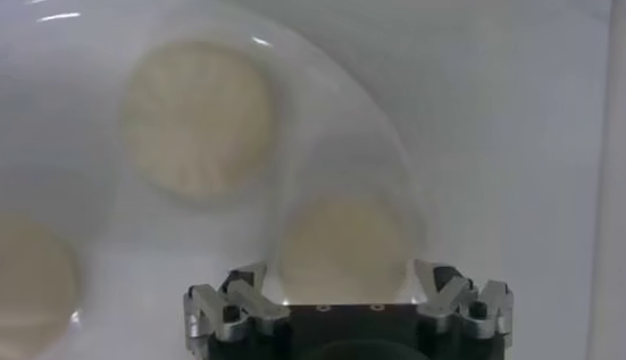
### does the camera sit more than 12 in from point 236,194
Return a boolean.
False

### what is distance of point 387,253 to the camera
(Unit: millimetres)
It's about 247 mm away.

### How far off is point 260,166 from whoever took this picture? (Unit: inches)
Looks like 8.8 in.

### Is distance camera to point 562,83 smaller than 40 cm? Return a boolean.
True

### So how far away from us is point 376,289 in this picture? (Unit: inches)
9.8 in or so.

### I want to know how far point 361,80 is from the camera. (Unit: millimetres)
Point 361,80 sits about 251 mm away.

